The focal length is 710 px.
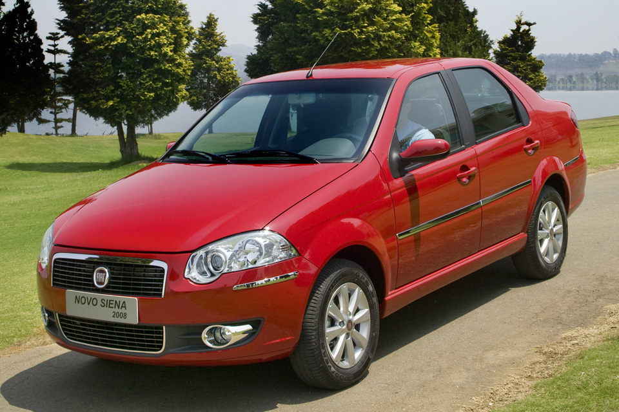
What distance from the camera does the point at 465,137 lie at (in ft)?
17.2

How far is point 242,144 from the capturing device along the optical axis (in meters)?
5.22

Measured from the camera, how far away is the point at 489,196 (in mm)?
5332

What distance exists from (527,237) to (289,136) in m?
2.32

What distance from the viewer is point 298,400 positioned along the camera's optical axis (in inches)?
160

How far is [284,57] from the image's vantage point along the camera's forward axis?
160 ft

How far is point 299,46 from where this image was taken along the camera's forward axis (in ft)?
157

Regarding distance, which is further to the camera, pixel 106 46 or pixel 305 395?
pixel 106 46

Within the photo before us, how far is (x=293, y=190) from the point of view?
13.3 feet

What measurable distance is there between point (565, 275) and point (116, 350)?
13.7 feet

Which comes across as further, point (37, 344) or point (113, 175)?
point (113, 175)

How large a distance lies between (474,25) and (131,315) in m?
62.5

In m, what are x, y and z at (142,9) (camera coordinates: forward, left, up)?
(44.47, 10.47, 12.34)

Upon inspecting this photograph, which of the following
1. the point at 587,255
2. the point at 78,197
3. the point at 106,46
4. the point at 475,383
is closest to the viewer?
the point at 475,383

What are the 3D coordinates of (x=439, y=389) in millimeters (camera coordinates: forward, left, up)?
(4051, -744, -1050)

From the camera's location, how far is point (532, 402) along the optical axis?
365 cm

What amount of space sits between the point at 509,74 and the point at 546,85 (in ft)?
213

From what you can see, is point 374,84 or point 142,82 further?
point 142,82

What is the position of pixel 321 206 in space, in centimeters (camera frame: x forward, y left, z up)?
(402, -7, -1)

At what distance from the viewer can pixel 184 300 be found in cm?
366

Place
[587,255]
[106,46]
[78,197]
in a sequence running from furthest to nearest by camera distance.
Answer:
1. [106,46]
2. [78,197]
3. [587,255]

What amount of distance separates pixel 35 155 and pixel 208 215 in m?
47.2

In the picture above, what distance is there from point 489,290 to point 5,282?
17.5 ft
